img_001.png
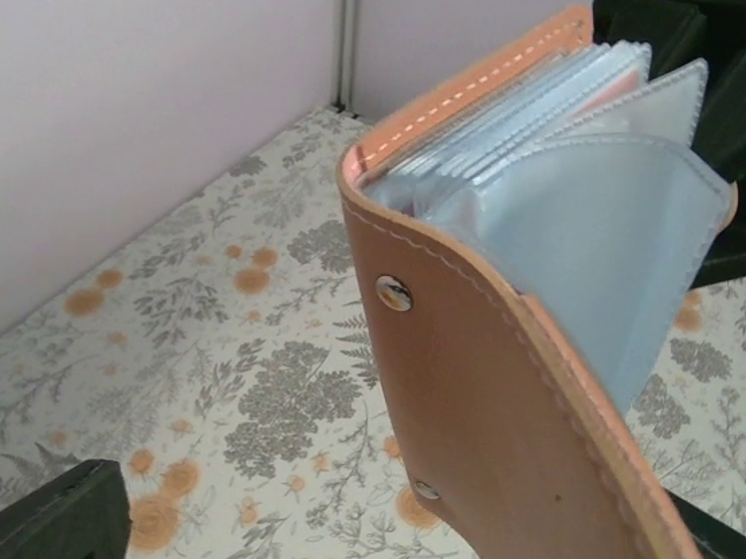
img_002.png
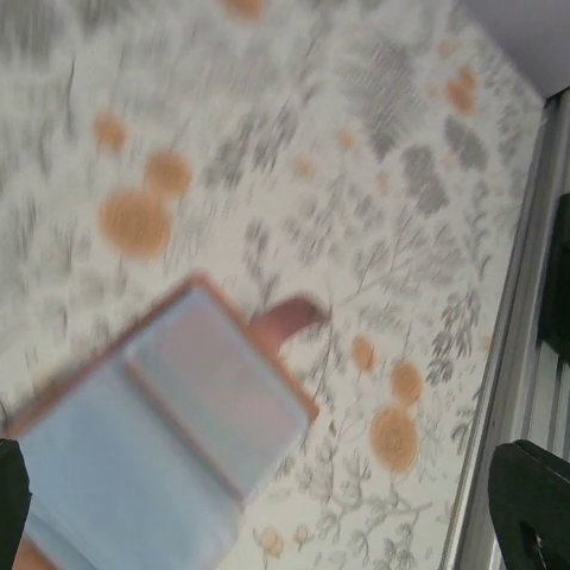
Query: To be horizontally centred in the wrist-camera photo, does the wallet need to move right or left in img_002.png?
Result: right
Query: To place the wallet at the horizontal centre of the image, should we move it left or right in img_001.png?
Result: left
